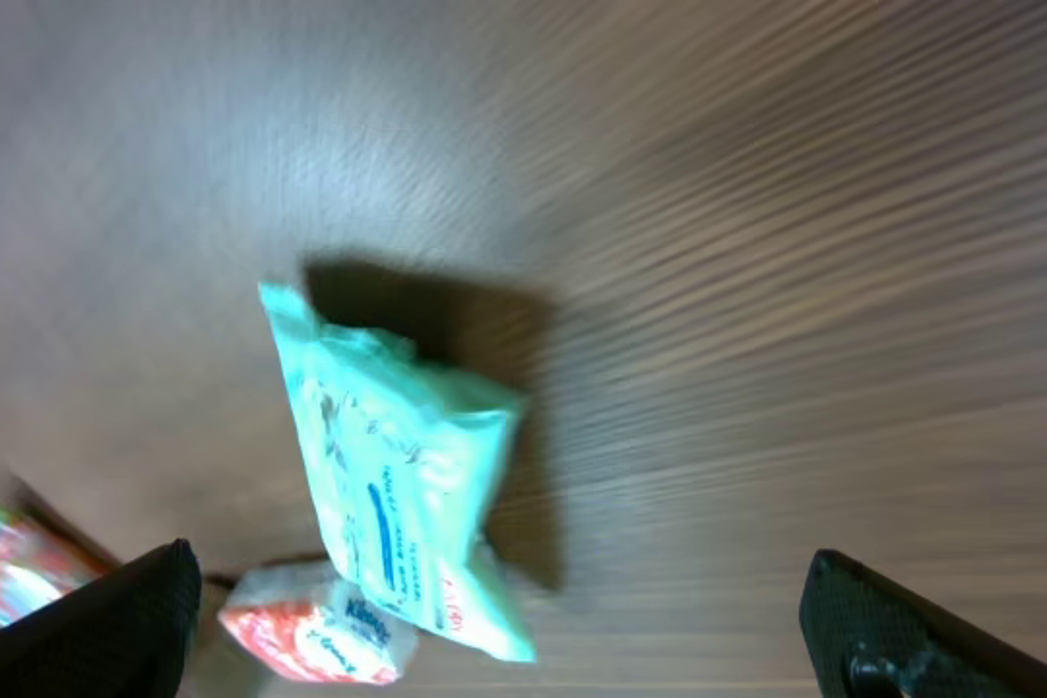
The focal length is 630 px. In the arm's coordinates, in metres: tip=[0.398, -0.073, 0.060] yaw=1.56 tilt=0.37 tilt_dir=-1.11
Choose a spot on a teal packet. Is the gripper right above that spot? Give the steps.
Teal packet: at (404, 423)
Going straight down, the gripper lands at: (602, 328)
Gap right in the picture ≈ -0.040 m
Gap up in the picture ≈ -0.018 m
Picture right, in the arm's axes = (cos(yaw), sin(yaw)) = (cos(1.56), sin(1.56)) = (0.011, 1.000)
Picture up, in the arm's axes = (-sin(yaw), cos(yaw)) = (-1.000, 0.011)
Move = gap right * picture right + gap up * picture up = -0.040 * (0.011, 1.000) + (-0.018) * (-1.000, 0.011) = (0.018, -0.040) m
Goal = tip + move = (0.398, -0.073) + (0.018, -0.040) = (0.416, -0.113) m
Length of the move = sqrt(0.018^2 + (-0.040)^2) = 0.044 m
Lined up (within 0.02 m)? 0.044 >= 0.02, so no
